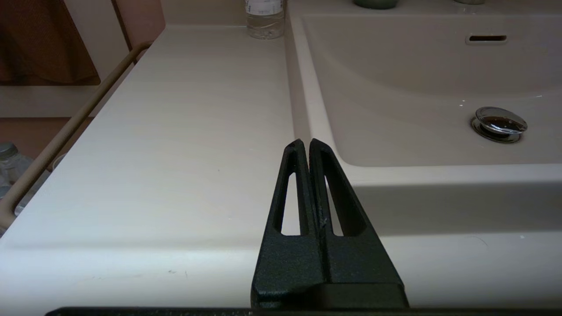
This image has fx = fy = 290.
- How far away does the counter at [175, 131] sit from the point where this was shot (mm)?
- 305mm.
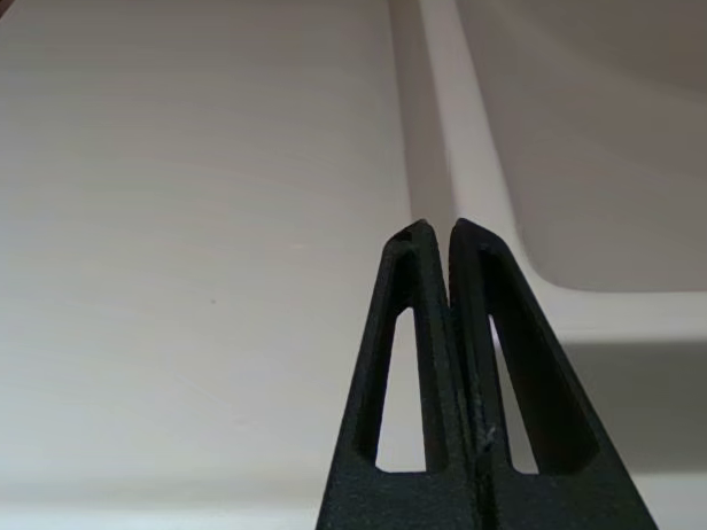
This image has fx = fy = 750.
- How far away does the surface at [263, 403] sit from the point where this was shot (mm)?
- 237mm.
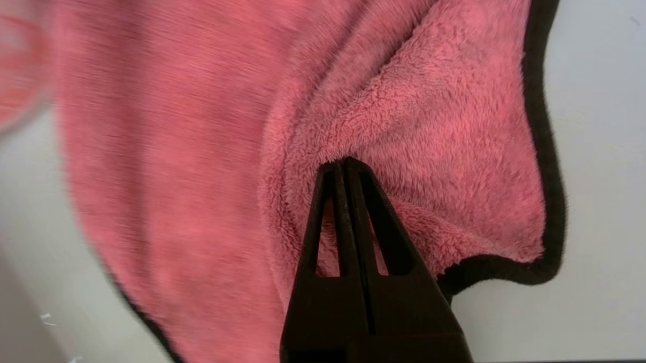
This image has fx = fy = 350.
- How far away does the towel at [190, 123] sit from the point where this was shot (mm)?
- 143mm.
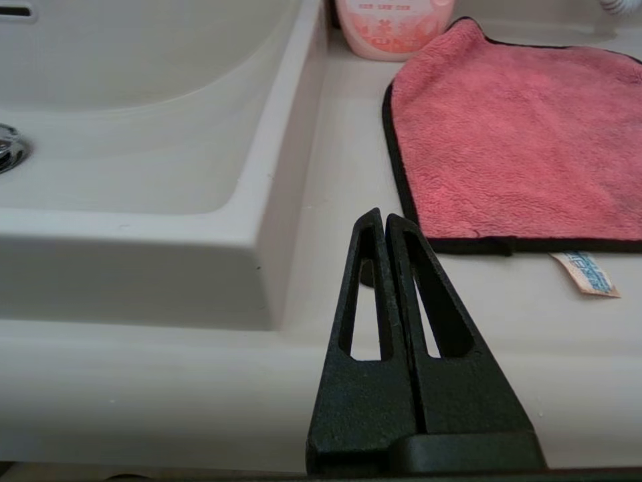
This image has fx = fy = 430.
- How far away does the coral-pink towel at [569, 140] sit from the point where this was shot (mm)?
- 301mm.
